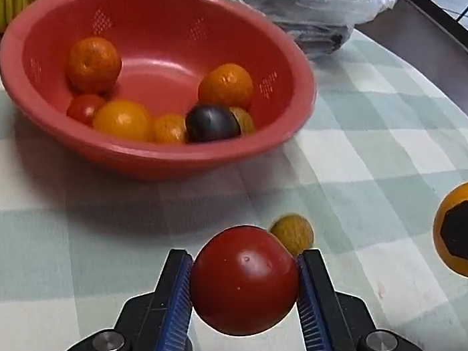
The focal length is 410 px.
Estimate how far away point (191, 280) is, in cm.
11.4
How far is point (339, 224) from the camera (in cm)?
25.7
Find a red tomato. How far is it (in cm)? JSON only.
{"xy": [243, 280], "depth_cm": 10.6}
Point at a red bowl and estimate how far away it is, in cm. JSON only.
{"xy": [172, 33], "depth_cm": 31.7}
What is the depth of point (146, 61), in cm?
31.5
